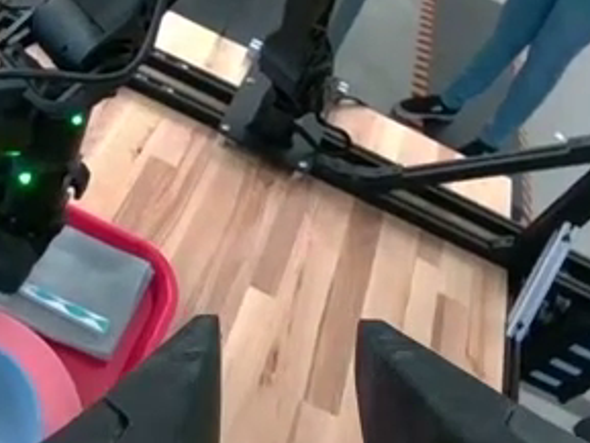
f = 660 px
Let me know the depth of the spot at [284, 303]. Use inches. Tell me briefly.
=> The estimated depth of the spot at [284, 303] from the camera is 28.9 inches.
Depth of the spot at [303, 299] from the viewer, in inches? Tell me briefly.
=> From the lens, the spot at [303, 299] is about 29.4 inches away.
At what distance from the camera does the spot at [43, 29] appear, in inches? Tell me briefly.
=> The camera is separated from the spot at [43, 29] by 17.8 inches.
